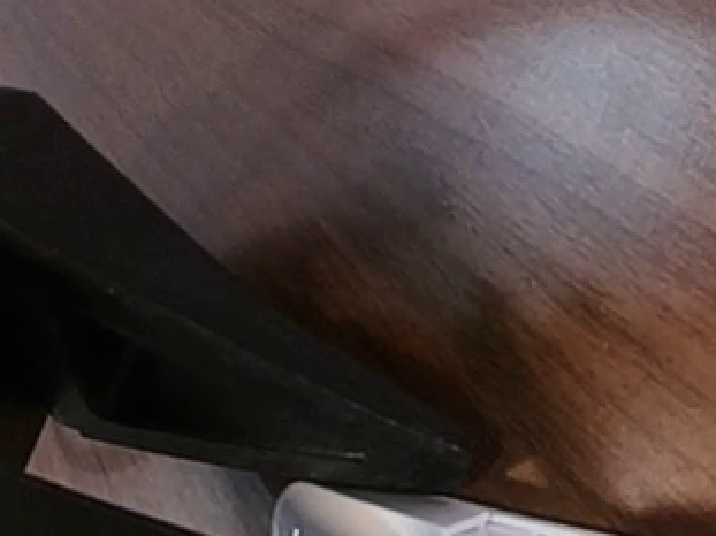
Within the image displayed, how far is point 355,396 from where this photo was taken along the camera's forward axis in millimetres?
94

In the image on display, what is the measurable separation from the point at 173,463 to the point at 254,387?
70 mm

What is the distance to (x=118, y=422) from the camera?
12.1 centimetres

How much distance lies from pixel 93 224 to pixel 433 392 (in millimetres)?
57

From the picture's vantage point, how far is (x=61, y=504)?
0.237ft

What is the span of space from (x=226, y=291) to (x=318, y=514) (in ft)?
0.128

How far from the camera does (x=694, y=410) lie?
3.61 inches

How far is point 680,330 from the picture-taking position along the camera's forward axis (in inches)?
3.73

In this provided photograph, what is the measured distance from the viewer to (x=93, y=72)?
19.8cm

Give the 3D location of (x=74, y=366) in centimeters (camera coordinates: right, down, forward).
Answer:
(-4.3, 1.5, 11.3)

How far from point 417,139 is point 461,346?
35mm

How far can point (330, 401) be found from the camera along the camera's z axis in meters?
0.094

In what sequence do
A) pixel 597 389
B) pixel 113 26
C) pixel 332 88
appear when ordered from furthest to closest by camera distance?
pixel 113 26 → pixel 332 88 → pixel 597 389

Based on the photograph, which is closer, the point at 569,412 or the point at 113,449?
the point at 569,412

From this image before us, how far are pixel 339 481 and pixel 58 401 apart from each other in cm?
5.1

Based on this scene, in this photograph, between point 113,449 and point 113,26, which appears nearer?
point 113,449

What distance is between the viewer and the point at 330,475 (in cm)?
11.0

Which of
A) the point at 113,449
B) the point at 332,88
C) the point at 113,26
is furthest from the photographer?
the point at 113,26

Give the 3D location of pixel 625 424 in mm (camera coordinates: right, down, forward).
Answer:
(35, 21, 98)

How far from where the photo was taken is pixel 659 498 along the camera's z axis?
0.305ft

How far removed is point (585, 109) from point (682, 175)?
0.018 m

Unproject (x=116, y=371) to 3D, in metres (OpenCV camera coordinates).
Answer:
(-0.040, 0.017, 0.123)

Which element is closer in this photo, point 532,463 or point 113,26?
point 532,463
